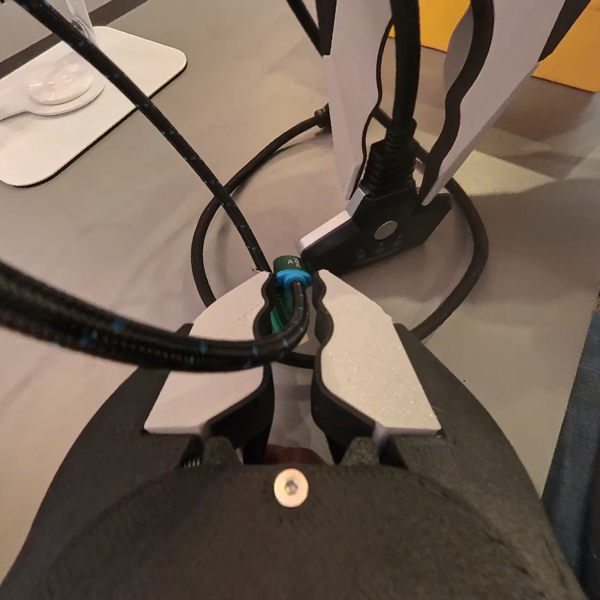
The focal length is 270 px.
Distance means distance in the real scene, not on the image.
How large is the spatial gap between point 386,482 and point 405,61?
5.00 inches

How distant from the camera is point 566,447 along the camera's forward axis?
17.5 cm

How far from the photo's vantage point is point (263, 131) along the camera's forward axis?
9.93 inches

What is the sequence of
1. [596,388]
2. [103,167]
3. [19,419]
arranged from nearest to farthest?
[19,419] < [596,388] < [103,167]

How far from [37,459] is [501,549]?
8.37 inches

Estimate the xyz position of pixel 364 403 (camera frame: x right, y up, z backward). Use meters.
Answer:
(0.016, -0.025, -0.068)

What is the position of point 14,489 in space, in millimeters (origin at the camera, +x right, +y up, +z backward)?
(-154, -101, -144)

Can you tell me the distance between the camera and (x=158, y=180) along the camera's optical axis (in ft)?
0.756

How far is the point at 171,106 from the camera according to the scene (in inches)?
10.62

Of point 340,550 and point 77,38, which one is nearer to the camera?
point 340,550

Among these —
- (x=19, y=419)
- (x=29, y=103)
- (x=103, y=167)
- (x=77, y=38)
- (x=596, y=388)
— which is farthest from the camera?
(x=29, y=103)

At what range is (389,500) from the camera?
0.048 m

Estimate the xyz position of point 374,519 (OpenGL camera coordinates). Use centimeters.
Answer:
(1.2, -3.6, -4.6)

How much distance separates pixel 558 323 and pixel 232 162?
265 millimetres

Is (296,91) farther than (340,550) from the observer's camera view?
Yes

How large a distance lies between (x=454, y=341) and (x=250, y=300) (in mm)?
135

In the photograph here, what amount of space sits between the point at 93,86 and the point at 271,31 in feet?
0.684

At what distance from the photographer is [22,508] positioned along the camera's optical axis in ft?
0.461

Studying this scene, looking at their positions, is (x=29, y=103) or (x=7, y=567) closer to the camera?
(x=7, y=567)

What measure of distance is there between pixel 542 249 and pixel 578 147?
0.117m

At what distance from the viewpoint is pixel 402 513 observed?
0.153 feet

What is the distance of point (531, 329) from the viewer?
0.174 meters

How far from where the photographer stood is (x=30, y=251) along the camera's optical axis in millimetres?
204
